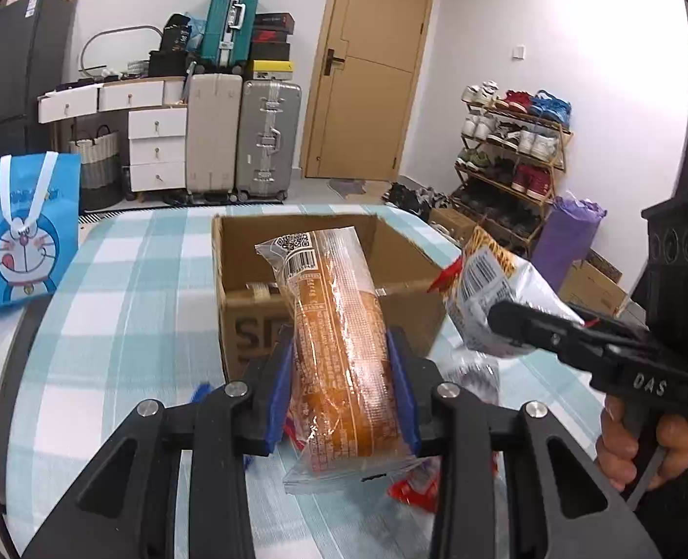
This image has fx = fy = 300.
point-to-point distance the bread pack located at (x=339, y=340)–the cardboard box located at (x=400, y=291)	18 centimetres
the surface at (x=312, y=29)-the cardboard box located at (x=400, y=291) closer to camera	the cardboard box located at (x=400, y=291)
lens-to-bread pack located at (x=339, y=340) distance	12 centimetres
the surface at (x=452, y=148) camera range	240 centimetres
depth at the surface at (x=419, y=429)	7 centimetres
